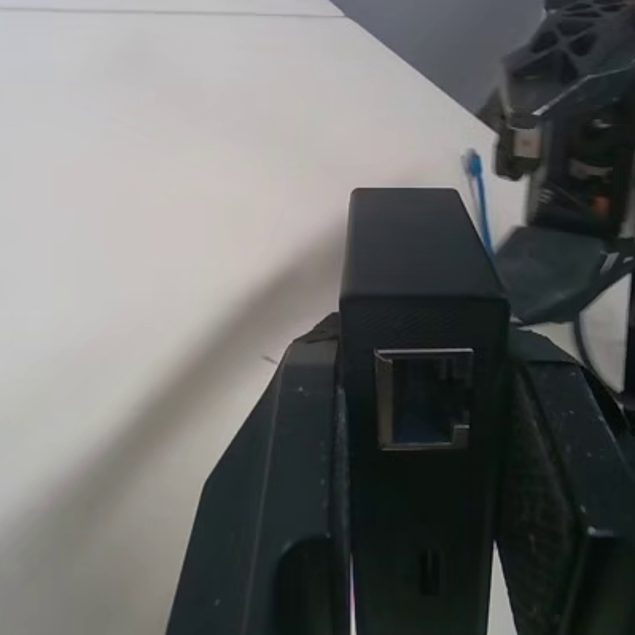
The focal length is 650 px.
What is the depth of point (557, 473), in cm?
6.3
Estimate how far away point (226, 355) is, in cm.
23.1
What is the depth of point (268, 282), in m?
0.275
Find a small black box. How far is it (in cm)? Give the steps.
Position in the image: (424, 303)
Opposite edges: (349, 416), (505, 416)
Apparent span = 505 - 349 = 156 px
Actual span ≈ 1.8 cm
Distance from the camera = focal length · actual span / apparent span = 650 · 1.8 / 156 = 7.5 cm
